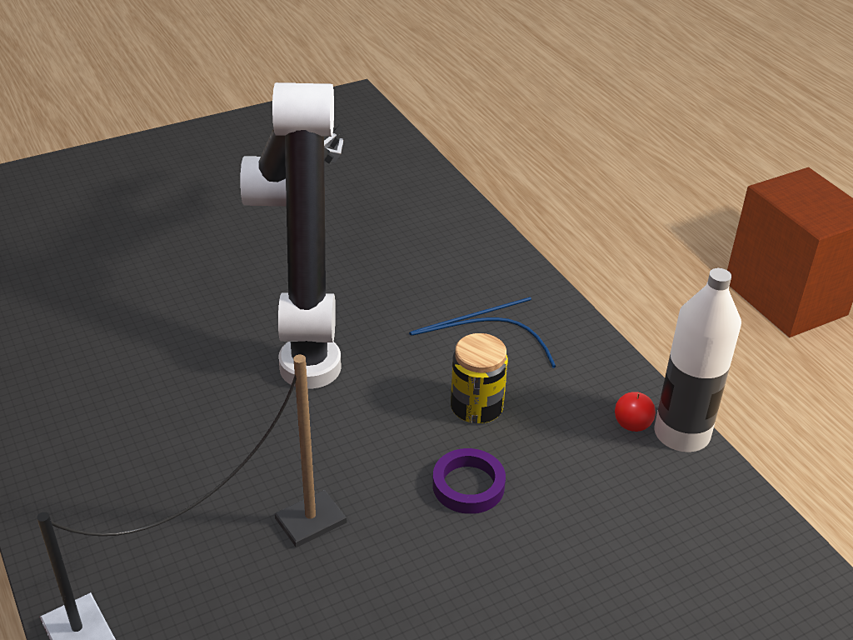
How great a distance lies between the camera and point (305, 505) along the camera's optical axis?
1.573 meters

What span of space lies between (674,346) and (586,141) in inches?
90.11

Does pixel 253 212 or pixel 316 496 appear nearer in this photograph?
pixel 316 496

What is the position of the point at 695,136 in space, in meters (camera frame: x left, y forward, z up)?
(-0.926, 3.863, 0.633)

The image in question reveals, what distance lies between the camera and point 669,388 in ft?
5.492

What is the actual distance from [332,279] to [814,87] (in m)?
2.768

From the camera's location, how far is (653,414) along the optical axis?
1.728 metres

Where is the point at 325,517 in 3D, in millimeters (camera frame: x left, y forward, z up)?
(144, 1591, -280)

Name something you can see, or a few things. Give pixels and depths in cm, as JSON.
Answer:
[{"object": "bottle", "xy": [698, 366], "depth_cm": 161.0}]

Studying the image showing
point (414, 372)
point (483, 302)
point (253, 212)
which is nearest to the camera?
point (414, 372)

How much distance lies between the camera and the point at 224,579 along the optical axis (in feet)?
4.998

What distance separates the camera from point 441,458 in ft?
5.473

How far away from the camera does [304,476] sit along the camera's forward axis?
1531mm

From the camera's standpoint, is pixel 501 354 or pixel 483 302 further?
pixel 483 302

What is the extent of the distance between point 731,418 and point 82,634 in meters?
1.843

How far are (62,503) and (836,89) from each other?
11.252 ft

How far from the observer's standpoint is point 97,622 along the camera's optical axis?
1450 mm

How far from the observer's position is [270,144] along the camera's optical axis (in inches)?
66.43
